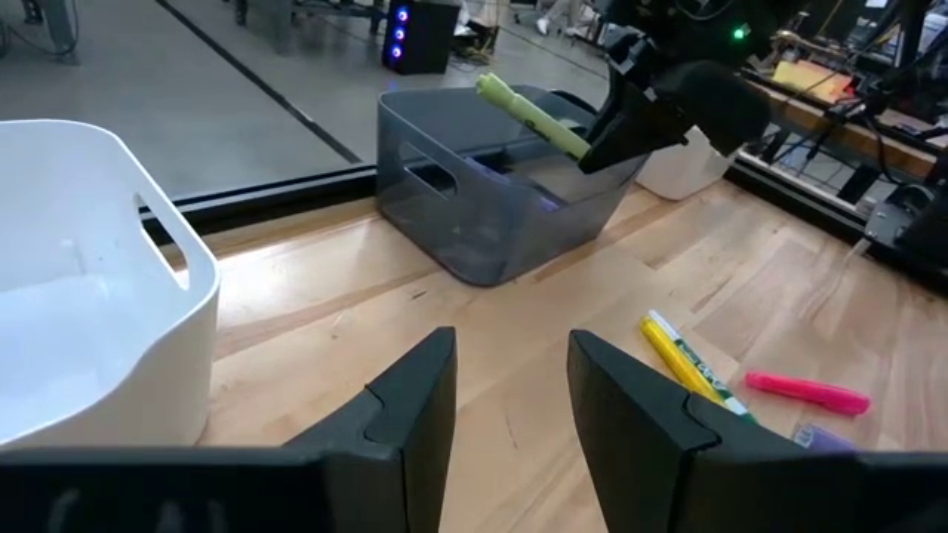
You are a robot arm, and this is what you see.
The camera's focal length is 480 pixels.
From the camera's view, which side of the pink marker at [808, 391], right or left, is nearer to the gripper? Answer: Left.
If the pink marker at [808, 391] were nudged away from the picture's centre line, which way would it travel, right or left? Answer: Right.
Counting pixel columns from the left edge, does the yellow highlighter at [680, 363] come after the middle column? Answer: Yes.
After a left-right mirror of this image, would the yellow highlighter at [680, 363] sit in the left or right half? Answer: Left.
